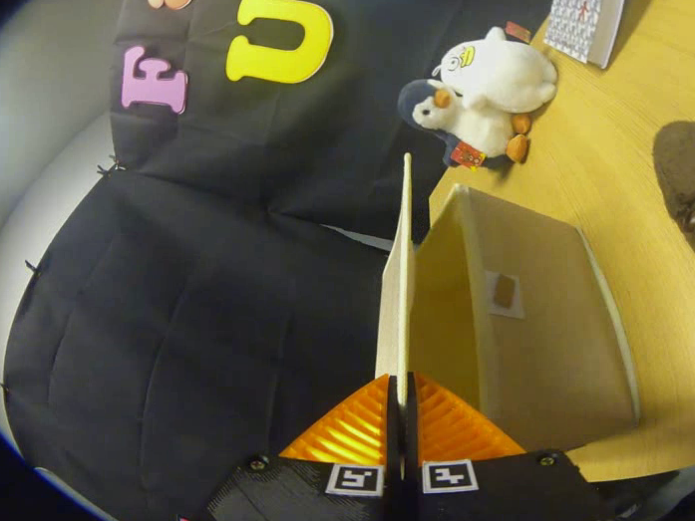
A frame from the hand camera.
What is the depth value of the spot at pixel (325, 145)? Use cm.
92.5 centimetres
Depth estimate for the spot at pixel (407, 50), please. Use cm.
63.8 centimetres
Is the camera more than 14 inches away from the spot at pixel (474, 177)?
yes
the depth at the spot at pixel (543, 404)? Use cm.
16.1 centimetres
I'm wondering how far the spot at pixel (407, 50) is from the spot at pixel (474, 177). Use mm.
415 millimetres
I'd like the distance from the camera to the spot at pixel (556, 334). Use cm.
20.0 centimetres
